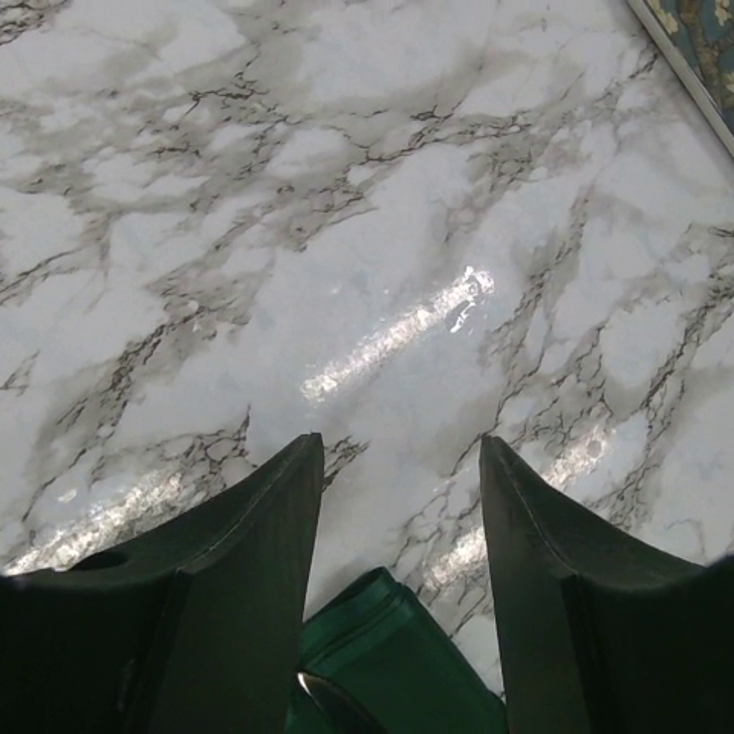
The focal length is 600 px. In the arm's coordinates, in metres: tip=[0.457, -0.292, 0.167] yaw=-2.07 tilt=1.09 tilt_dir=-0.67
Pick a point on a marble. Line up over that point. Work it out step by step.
Marble: pixel (407, 230)
Where the gripper would land: (319, 467)
Offset right in the picture ≈ 0.041 m
Offset up in the picture ≈ 0.121 m
Picture right, in the arm's axes = (cos(yaw), sin(yaw)) = (cos(-2.07), sin(-2.07)) = (-0.479, -0.878)
Picture up, in the arm's axes = (-sin(yaw), cos(yaw)) = (0.878, -0.479)
Move = offset right * picture right + offset up * picture up = 0.041 * (-0.479, -0.878) + 0.121 * (0.878, -0.479) = (0.087, -0.094) m
New position = tip + move = (0.457, -0.292) + (0.087, -0.094) = (0.544, -0.386) m
Distance to move = sqrt(0.087^2 + (-0.094)^2) = 0.128 m
Lined up before moving (within 0.02 m)? 0.128 >= 0.02, so no
